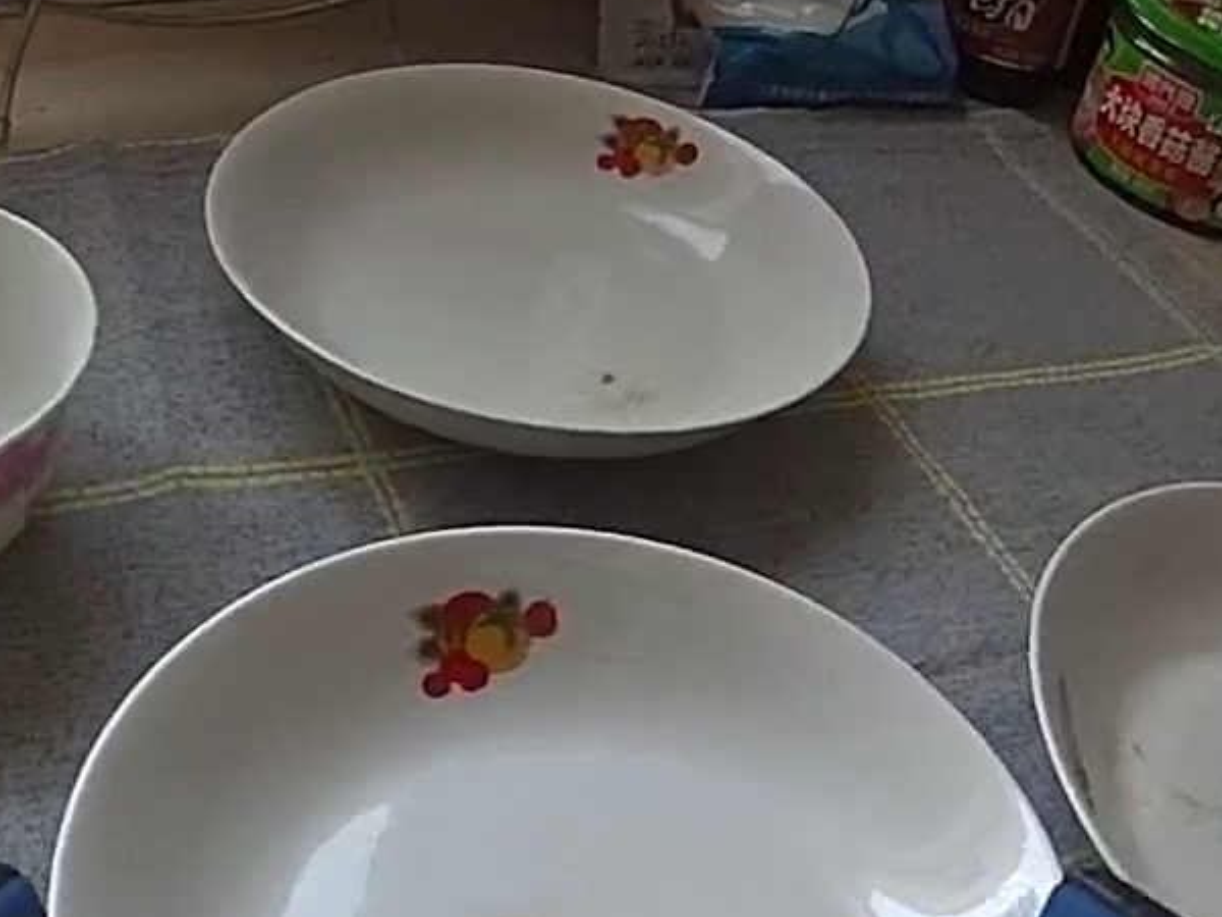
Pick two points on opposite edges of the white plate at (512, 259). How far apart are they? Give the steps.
Physical span ≈ 17.8 cm
Opposite edges: (208, 200), (864, 325)
Apparent span = √((864 - 208)² + (325 - 200)²) = 668 px
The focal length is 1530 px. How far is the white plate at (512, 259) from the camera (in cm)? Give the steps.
Distance = focal length · physical span / apparent span = 1530 · 17.8 / 668 = 40.8 cm
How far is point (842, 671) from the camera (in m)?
0.31
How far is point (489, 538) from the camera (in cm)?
31.1
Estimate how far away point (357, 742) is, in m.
0.29
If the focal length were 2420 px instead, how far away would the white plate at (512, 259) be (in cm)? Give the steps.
Distance = focal length · physical span / apparent span = 2420 · 17.8 / 668 = 64.5 cm
